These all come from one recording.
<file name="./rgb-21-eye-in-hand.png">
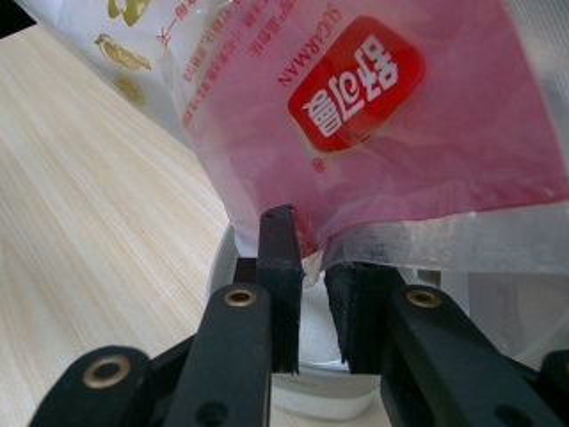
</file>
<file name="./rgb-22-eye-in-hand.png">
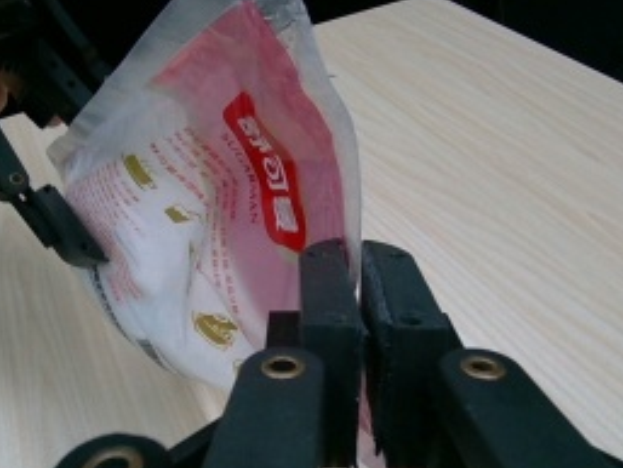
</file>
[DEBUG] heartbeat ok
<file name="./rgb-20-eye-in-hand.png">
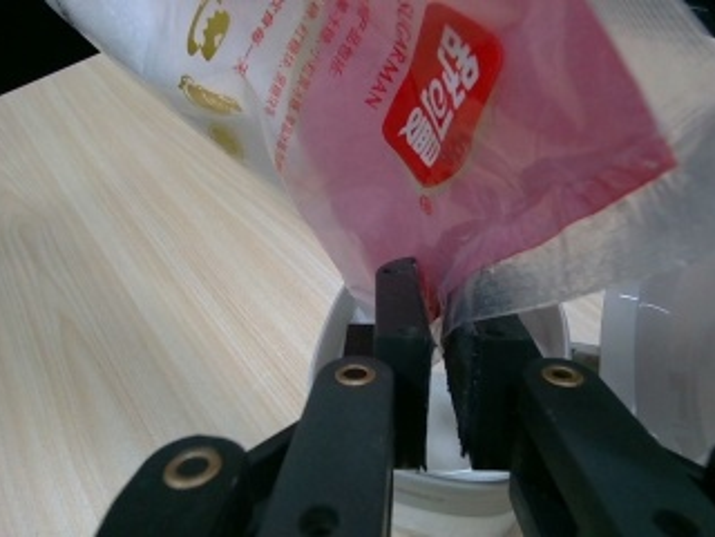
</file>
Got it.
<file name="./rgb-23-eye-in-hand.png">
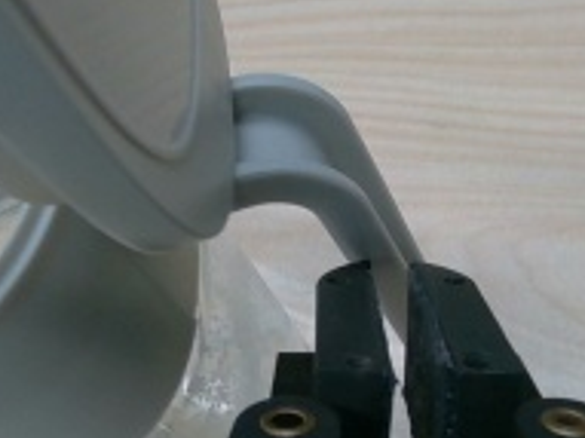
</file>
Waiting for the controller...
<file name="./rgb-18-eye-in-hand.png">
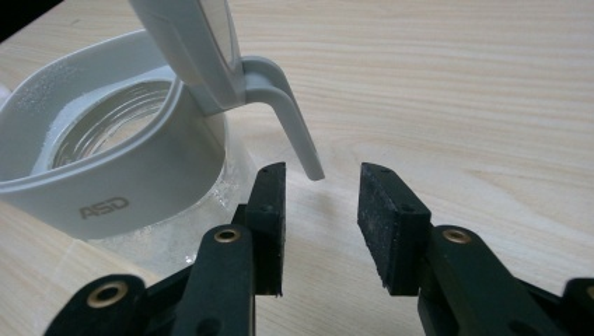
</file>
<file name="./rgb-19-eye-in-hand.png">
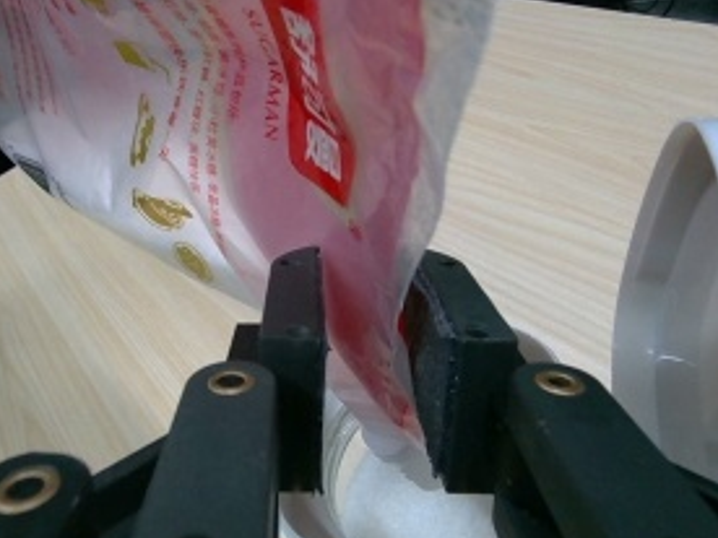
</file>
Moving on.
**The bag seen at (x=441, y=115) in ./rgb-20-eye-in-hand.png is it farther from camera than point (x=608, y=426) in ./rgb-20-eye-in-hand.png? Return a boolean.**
True

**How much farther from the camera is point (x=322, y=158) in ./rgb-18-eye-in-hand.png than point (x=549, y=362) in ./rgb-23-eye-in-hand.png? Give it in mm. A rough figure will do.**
48 mm.

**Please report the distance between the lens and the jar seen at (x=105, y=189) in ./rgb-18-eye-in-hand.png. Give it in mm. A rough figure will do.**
Around 91 mm.

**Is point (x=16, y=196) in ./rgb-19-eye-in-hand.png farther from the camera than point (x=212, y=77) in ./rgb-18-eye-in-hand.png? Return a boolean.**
True

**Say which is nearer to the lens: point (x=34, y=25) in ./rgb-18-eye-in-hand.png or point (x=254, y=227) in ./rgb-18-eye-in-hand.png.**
Point (x=254, y=227) in ./rgb-18-eye-in-hand.png.

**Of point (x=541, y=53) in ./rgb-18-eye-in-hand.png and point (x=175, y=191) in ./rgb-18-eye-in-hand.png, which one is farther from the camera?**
Point (x=541, y=53) in ./rgb-18-eye-in-hand.png.

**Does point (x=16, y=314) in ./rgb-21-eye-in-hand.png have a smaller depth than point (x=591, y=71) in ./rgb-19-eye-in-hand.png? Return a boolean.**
True

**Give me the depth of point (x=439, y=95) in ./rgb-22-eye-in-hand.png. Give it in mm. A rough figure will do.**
Around 488 mm.

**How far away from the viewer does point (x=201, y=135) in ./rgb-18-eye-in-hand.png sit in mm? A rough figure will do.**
Around 106 mm.

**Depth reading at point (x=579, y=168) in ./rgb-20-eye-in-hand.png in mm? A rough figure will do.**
Around 64 mm.

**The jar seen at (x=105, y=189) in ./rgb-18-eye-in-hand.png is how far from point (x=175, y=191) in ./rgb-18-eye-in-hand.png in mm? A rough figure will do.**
Around 21 mm.

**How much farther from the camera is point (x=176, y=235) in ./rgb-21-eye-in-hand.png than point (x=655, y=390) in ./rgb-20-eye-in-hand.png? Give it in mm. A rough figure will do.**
167 mm.

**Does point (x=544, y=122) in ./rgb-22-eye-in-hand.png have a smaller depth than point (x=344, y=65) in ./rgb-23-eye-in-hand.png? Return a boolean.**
False

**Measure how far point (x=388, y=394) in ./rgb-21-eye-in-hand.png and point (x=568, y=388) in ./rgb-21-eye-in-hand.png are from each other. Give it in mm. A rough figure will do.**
Around 32 mm.

